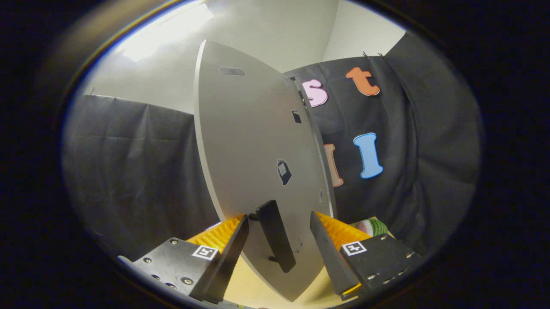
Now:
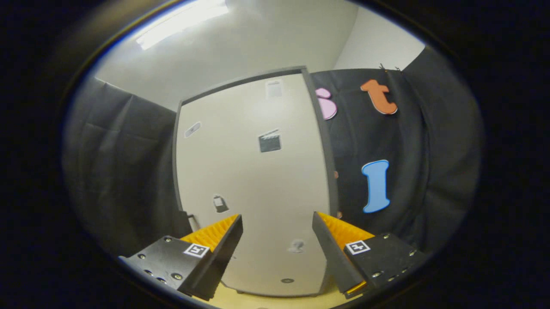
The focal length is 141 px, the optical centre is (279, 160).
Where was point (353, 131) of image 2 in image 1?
[342, 111]
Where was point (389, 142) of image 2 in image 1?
[374, 118]
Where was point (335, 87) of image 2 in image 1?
[324, 77]
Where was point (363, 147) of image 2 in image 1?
[352, 125]
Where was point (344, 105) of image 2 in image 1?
[333, 91]
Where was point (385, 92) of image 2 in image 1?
[367, 77]
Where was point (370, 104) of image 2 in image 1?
[355, 88]
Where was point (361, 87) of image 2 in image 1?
[346, 75]
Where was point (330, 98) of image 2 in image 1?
[321, 87]
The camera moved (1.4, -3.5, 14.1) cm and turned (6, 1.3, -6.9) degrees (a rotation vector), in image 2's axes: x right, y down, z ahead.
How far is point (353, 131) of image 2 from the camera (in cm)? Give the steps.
Same point in image 1: (342, 111)
Lens distortion: too large to triangulate
Estimated depth: about 65.5 cm
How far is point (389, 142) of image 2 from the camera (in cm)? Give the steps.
Same point in image 1: (374, 118)
Lens distortion: too large to triangulate
Estimated depth: about 58.4 cm
